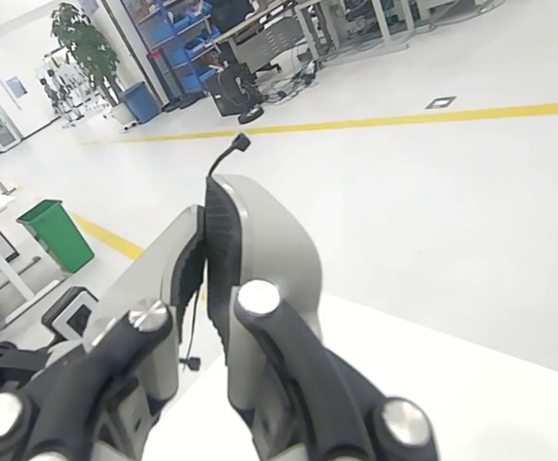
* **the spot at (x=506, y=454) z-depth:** 0.4 m
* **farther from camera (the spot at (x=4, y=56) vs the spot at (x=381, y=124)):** the spot at (x=4, y=56)
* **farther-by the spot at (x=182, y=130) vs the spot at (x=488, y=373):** 3.8 m
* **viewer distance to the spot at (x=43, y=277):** 2.6 m
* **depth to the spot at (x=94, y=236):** 2.9 m
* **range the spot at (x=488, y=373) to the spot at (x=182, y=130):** 4.1 m
